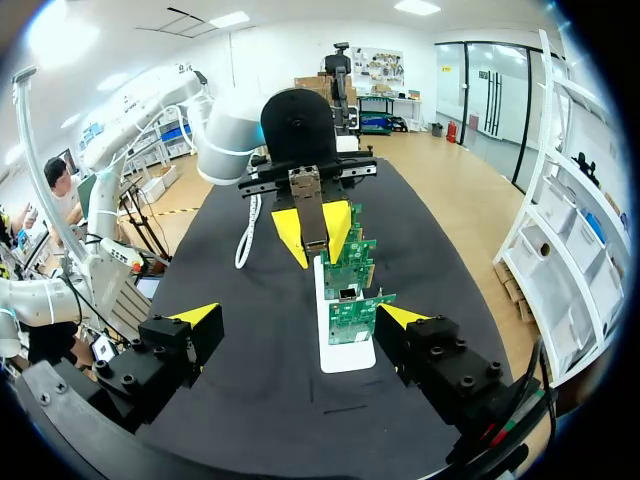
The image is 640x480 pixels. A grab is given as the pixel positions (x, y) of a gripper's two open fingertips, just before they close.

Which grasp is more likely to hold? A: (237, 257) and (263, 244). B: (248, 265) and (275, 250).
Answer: A

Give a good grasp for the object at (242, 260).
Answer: [[237, 250], [263, 252]]

